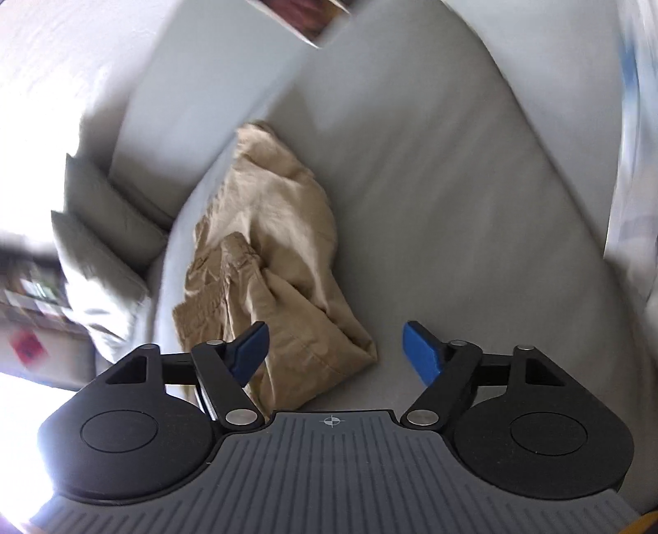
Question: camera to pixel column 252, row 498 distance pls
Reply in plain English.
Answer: Its depth is about 3.8 centimeters.

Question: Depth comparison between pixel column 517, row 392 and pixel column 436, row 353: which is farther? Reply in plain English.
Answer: Pixel column 436, row 353.

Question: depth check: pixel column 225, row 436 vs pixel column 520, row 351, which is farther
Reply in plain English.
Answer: It's pixel column 520, row 351.

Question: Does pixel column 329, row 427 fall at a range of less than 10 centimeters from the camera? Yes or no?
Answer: yes

